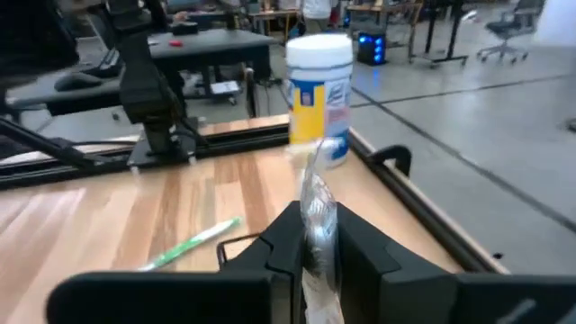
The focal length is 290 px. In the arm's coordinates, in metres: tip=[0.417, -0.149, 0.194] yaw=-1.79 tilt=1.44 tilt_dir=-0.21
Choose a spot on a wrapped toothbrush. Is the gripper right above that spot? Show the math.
Wrapped toothbrush: at (316, 211)
Where the gripper would land: below the image
Offset right in the image: about -0.001 m
Offset up in the image: about -0.017 m, after correcting for the viewing angle (in raw pixels, the point is above the landing spot)
Image right, in the arm's axes = (cos(yaw), sin(yaw)) = (cos(-1.79), sin(-1.79)) = (-0.217, -0.976)
Image up, in the arm's axes = (-sin(yaw), cos(yaw)) = (0.976, -0.217)
Move = offset right * image right + offset up * image up = -0.001 * (-0.217, -0.976) + (-0.017) * (0.976, -0.217) = (-0.016, 0.005) m
Target = tip + move = (0.417, -0.149) + (-0.016, 0.005) = (0.401, -0.144) m
Length of the move = sqrt((-0.016)^2 + 0.005^2) = 0.017 m
Lined up (within 0.02 m)? 0.017 < 0.02, so yes
